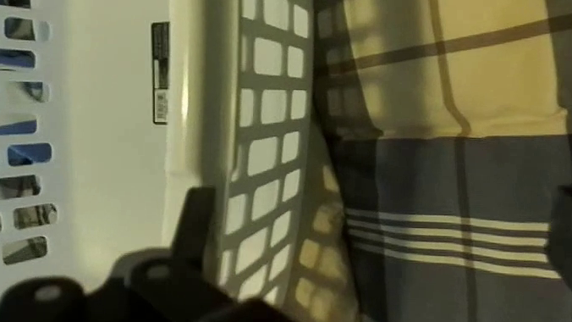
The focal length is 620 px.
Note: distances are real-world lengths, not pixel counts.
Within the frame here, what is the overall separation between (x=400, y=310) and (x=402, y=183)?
0.110 meters

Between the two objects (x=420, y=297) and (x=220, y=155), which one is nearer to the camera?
(x=220, y=155)

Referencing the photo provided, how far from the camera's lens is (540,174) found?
430 mm

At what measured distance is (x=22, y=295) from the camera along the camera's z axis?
0.107 meters

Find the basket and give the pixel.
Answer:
(113, 63)

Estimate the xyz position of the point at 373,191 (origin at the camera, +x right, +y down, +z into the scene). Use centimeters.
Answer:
(7.5, 2.6, 53.8)

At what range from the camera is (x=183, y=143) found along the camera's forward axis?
0.251 metres

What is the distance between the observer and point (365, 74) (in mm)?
512

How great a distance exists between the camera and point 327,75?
540 millimetres

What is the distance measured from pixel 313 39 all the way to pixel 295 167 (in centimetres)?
11.8

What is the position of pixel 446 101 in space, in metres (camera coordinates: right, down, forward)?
(0.120, -0.045, 0.468)

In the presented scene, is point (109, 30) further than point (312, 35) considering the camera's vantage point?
Yes

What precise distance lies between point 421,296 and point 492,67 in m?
0.198

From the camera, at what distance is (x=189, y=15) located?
24.3cm

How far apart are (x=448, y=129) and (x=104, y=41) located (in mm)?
375

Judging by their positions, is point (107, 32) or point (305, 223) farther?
point (107, 32)

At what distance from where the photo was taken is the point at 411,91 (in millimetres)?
487

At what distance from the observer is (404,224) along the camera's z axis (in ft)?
1.704
